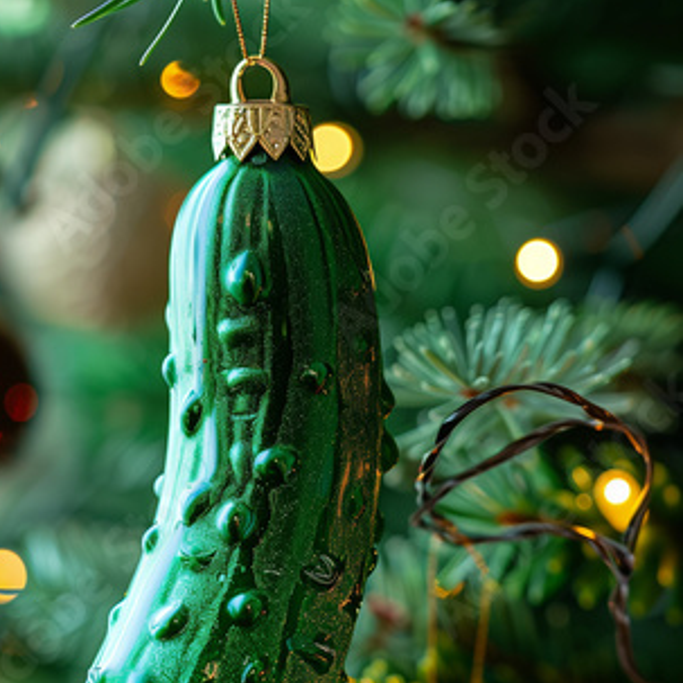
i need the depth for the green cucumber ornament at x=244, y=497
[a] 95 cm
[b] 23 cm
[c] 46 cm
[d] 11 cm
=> b
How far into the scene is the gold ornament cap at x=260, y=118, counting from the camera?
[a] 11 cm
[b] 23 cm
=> b
